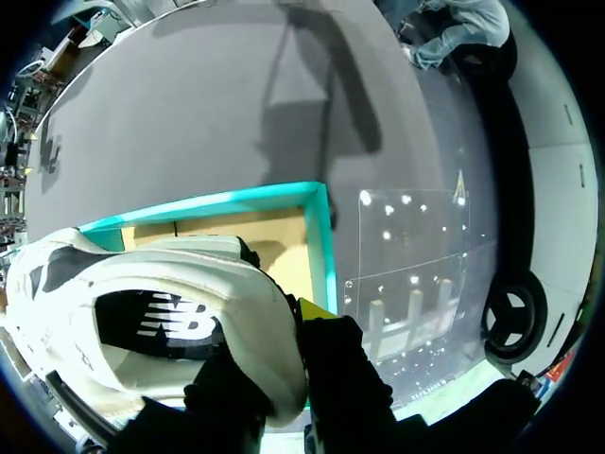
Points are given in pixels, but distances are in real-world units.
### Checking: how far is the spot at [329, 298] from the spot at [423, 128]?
35.8 cm

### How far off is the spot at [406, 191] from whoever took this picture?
30.9 cm

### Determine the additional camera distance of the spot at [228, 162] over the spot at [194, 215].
4.5 cm

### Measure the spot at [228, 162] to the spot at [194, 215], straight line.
10.1 cm

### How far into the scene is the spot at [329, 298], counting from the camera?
17.8 cm

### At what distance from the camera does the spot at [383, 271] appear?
32.1 cm

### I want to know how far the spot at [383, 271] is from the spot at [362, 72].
37.5 cm

